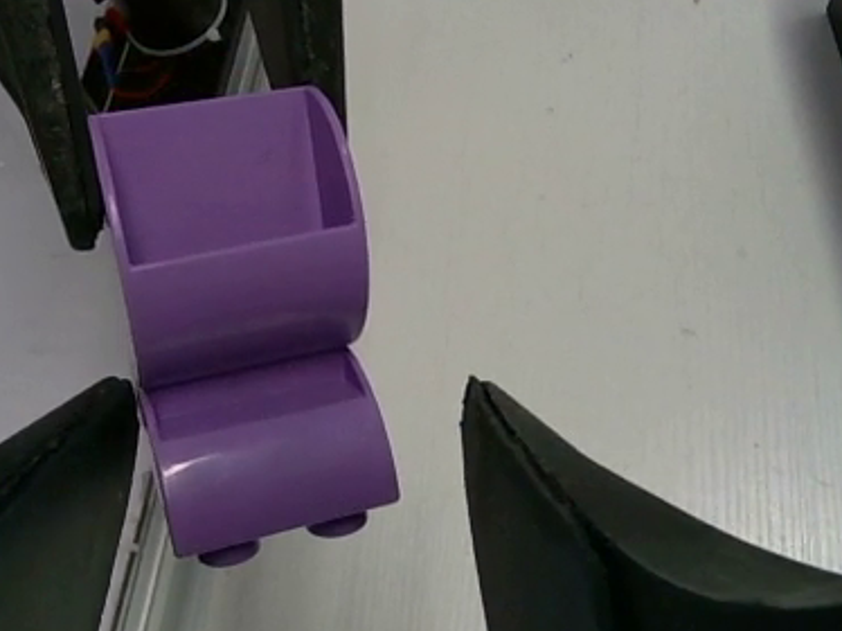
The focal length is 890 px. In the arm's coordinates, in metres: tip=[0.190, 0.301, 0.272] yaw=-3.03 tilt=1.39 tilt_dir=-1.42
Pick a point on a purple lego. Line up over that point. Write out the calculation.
Purple lego: pixel (233, 199)
Spot straight below the gripper: (299, 402)
Gap right in the picture: about 0.000 m
Gap up in the picture: about 0.016 m
Picture right, in the arm's axes = (cos(yaw), sin(yaw)) = (cos(-3.03), sin(-3.03)) = (-0.994, -0.111)
Picture up, in the arm's axes = (-sin(yaw), cos(yaw)) = (0.111, -0.994)
Move = gap right * picture right + gap up * picture up = 0.000 * (-0.994, -0.111) + 0.016 * (0.111, -0.994) = (0.002, -0.016) m
Goal = tip + move = (0.190, 0.301) + (0.002, -0.016) = (0.192, 0.285) m
Length of the move = sqrt(0.002^2 + (-0.016)^2) = 0.016 m
Lined up before the move (within 0.02 m)? 0.016 < 0.02, so yes
